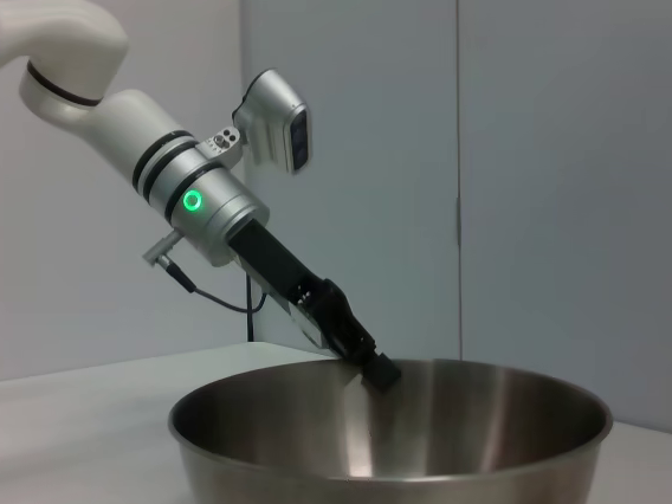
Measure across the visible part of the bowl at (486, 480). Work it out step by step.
Physical size ~ 17.3 cm
Edge pixels: (185, 463), (595, 463)
Size in pixels = 595 - 185 = 410 px
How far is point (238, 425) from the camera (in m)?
0.426
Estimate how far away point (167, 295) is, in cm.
95.1
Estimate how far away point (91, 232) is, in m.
0.879
